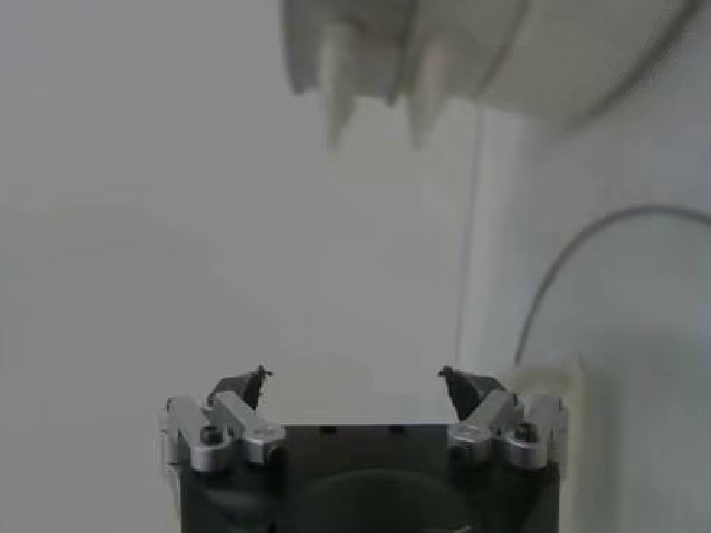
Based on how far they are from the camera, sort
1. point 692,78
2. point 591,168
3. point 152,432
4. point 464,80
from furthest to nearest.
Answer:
point 152,432
point 591,168
point 464,80
point 692,78

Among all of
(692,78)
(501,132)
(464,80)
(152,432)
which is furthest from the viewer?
(152,432)

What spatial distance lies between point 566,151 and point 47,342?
0.623 meters

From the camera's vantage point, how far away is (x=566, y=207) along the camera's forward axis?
0.369m

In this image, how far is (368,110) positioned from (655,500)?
1.687 ft

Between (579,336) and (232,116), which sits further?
(232,116)

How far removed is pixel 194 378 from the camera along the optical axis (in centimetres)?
60.0

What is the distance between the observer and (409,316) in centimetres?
62.8

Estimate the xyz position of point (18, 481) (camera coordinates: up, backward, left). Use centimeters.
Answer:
(-27.2, -57.4, 42.8)

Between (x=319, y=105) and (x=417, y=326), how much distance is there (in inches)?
12.47

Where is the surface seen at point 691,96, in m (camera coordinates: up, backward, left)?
(0.086, -0.250, -0.170)

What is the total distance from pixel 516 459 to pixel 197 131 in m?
0.571

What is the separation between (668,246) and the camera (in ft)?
0.838

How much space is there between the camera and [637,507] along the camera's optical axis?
0.256 metres

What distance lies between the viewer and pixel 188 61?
607 millimetres

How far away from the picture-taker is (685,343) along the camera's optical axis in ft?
0.779

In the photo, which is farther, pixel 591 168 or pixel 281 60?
pixel 281 60

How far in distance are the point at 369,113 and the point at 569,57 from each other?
14.13 inches

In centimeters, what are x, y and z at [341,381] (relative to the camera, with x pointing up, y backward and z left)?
(-14.9, -61.8, 2.0)

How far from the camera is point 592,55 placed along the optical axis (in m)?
0.290

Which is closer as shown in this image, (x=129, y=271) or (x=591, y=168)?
(x=591, y=168)

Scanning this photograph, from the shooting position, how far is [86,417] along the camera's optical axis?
585 millimetres

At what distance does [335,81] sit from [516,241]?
0.250 metres
